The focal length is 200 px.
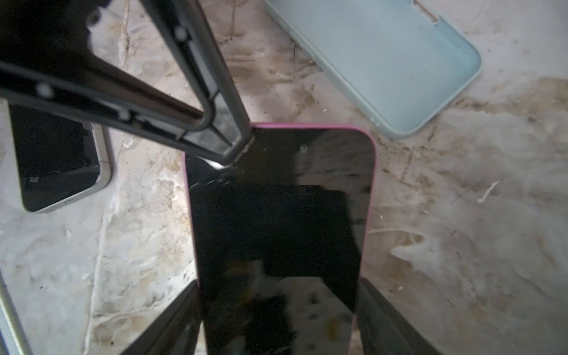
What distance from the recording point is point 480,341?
0.368ft

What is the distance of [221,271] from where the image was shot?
8.8 centimetres

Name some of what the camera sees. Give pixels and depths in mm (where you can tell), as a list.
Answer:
- light blue phone case (384, 55): 139 mm
- black-screened phone (277, 215)

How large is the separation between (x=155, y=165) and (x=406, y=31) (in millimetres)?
203

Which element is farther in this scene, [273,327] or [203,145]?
[273,327]

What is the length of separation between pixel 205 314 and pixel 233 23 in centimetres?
18.5

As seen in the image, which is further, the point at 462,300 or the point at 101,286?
the point at 101,286

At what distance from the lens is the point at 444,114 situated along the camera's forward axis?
130 millimetres

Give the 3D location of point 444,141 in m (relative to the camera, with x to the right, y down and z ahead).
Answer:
(0.106, -0.021, 0.128)

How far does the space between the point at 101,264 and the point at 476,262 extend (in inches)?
9.75

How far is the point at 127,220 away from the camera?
147 mm

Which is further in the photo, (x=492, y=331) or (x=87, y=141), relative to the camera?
(x=87, y=141)

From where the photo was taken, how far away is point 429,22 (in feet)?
0.455

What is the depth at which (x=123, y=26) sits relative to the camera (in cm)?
17.0

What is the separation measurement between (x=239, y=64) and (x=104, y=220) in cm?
15.0

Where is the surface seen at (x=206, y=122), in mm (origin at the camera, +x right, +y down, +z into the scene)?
(-22, -15, 60)

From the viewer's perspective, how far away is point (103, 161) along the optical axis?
0.149 m

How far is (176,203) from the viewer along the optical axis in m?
0.144
